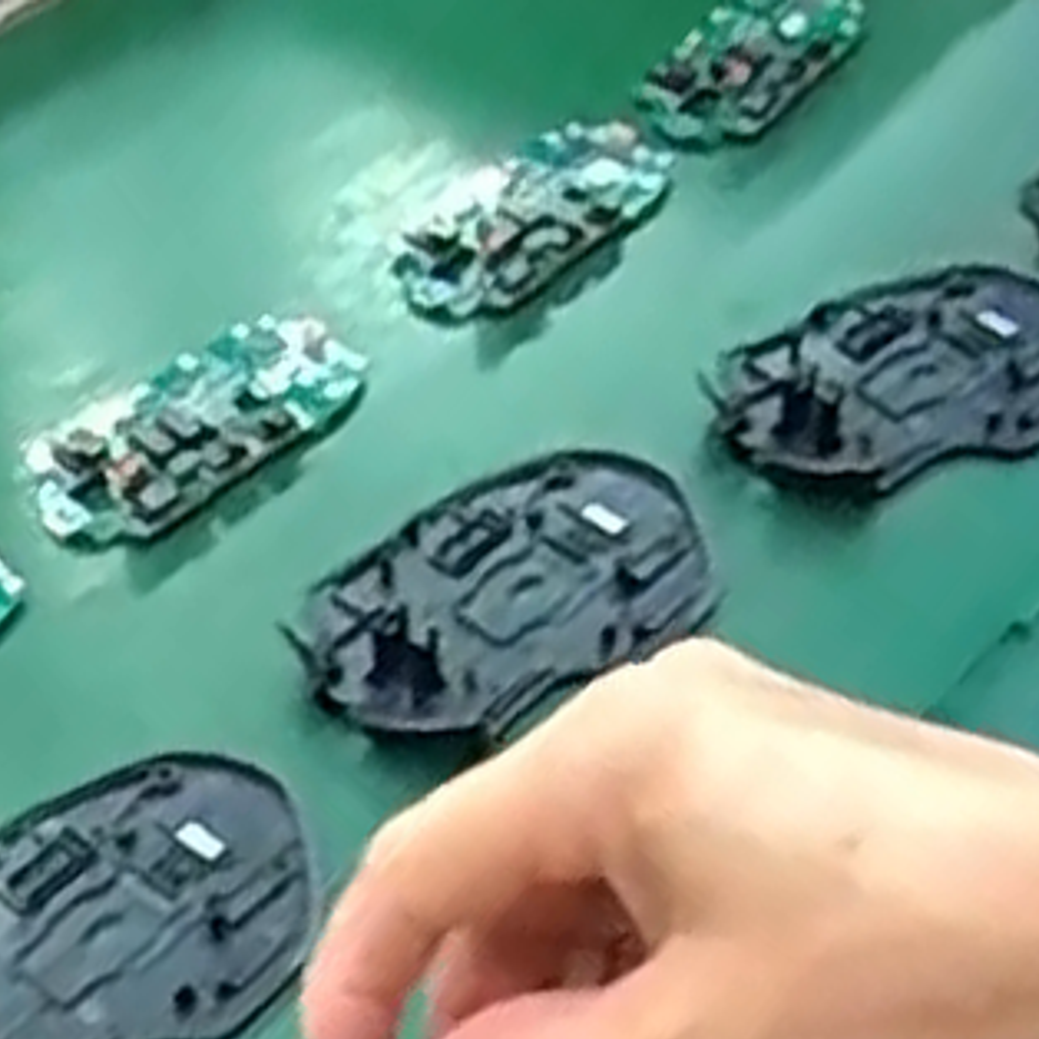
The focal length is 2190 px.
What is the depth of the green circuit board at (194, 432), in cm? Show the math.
Opposite edges: (39, 523), (345, 344)
True size ≈ 9.4 cm
Size in the image = √((345 - 39)² + (523 - 344)²) = 355 px
Distance from the camera = focal length × true size / size in the image = 2190 × 9.4 / 355 = 58.0 cm
